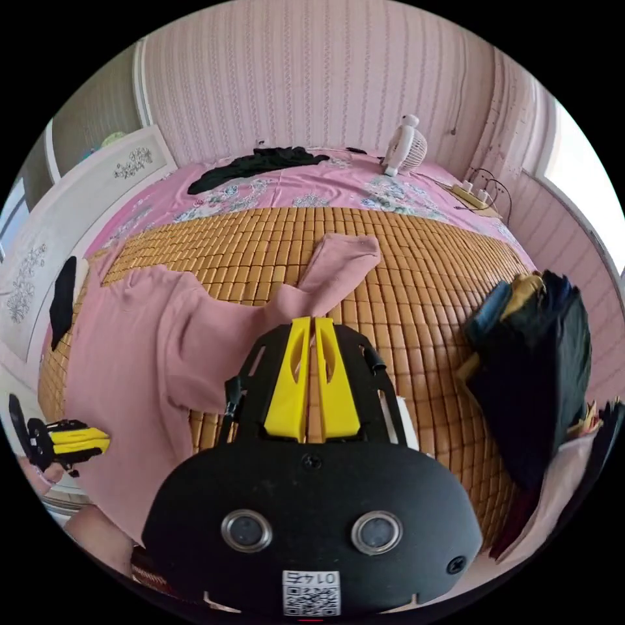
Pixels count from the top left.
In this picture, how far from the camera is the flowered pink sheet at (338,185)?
61.4 cm
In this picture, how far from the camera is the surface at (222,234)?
46.1 cm
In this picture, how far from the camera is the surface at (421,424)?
22.6 cm
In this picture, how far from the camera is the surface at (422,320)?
31.6 cm
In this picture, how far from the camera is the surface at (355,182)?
63.1 cm
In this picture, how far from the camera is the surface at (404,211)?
52.1 cm
